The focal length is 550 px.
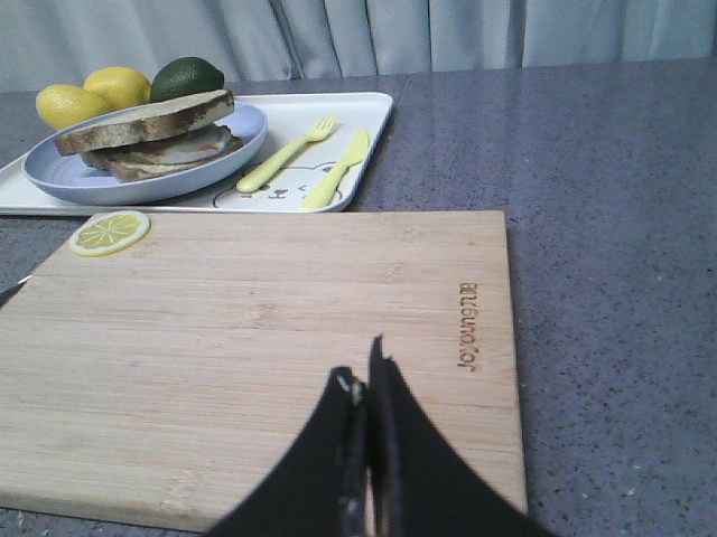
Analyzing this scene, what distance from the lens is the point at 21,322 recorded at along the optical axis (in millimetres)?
351

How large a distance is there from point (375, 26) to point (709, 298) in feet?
1.71

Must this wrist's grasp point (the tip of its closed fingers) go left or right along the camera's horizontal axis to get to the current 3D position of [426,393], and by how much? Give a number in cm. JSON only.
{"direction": "right", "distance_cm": 3.2}

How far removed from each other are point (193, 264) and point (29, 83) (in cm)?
65.9

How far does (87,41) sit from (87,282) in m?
0.56

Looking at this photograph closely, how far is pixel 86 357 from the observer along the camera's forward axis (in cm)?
31.8

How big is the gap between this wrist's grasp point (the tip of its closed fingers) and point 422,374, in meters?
0.17

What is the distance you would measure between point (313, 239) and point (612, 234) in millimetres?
208

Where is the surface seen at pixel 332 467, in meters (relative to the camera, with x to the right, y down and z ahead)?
(-0.003, 0.029, 0.076)

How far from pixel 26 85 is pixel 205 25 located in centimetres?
32.2

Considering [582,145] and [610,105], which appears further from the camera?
[610,105]

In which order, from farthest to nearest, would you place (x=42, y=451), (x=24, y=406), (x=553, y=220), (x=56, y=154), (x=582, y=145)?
(x=56, y=154)
(x=582, y=145)
(x=553, y=220)
(x=24, y=406)
(x=42, y=451)

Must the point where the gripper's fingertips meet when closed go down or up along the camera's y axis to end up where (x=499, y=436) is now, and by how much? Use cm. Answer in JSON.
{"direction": "down", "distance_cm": 4.8}

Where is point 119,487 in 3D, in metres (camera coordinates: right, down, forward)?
(-0.104, 0.102, 0.246)

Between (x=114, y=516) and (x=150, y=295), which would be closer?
(x=114, y=516)

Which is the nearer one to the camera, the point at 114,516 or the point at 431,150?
the point at 114,516

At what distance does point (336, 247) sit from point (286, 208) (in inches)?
3.83

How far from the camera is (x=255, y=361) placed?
298 millimetres

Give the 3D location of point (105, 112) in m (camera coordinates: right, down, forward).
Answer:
(-0.281, -0.162, 0.627)

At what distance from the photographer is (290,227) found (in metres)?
0.41

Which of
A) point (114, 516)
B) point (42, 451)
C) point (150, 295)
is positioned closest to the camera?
point (114, 516)

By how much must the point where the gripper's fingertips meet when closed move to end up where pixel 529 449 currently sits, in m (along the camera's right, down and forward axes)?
(0.077, 0.057, 0.139)

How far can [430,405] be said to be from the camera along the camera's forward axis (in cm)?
26.2

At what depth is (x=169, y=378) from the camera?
29.6 centimetres

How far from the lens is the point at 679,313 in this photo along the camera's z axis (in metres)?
0.32

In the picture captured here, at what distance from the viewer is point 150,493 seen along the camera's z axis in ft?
0.79

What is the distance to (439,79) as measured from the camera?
2.266 feet
